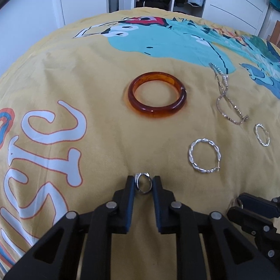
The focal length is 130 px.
1. depth from camera for the raised setting at (146, 174)
About 11.7 centimetres
2. Could you work out the distance between the raised setting at (146, 174) and the surface at (184, 91)?
About 11.3 centimetres
3. how far away is the surface at (187, 143) from the camera in this shot
About 13.4 centimetres
4. How much distance lies between the surface at (160, 107) and the surface at (214, 93), point to point?
About 9.5 centimetres
5. Nearer to camera: the surface at (144, 160), or the surface at (214, 93)?
The surface at (144, 160)
6. Does the surface at (184, 91) or the surface at (216, 171) sit farther from the camera?
The surface at (184, 91)
7. Of the surface at (160, 107) and the surface at (68, 195), which one is farther from the camera?
The surface at (160, 107)
